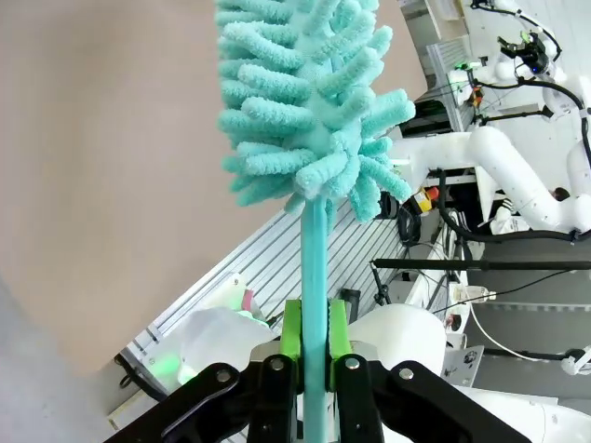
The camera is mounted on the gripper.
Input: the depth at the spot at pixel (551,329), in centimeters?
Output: around 219.6 cm
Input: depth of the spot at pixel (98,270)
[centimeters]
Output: around 32.1 cm
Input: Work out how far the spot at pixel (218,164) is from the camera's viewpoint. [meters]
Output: around 0.448 m
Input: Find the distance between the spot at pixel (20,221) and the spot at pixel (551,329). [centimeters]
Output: around 327.4 cm
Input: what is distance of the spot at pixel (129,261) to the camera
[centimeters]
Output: around 35.0 cm
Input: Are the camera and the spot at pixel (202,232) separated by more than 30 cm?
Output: yes
